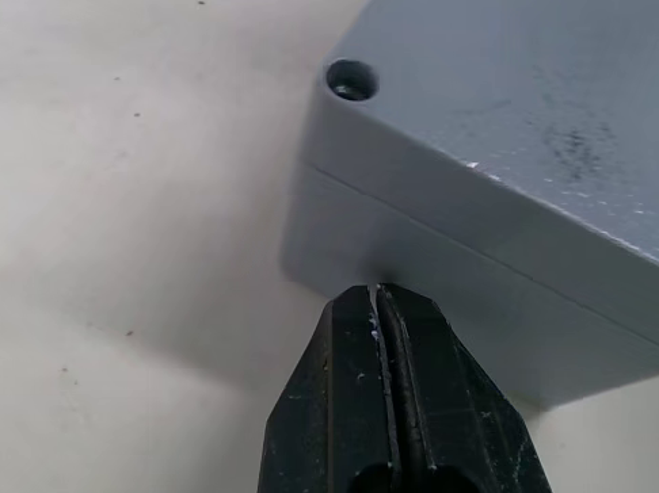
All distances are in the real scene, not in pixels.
(1) Determine the distance from the point at (x=14, y=443) to the point at (x=27, y=341). Reply in plain English.
Solution: About 0.019 metres, straight-line.
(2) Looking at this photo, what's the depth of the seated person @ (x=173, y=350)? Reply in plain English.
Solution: The camera can't see the seated person from here.
(3) Find the box. Give the pixel, then the depth in meters.
Solution: (x=486, y=301), 0.087 metres
(4) Find the distance between the point at (x=114, y=148) and the camera. Reply in plain English.
Solution: Close to 0.124 metres.
(5) Point to the lid, then give the depth in meters.
Solution: (x=540, y=86), 0.078 metres
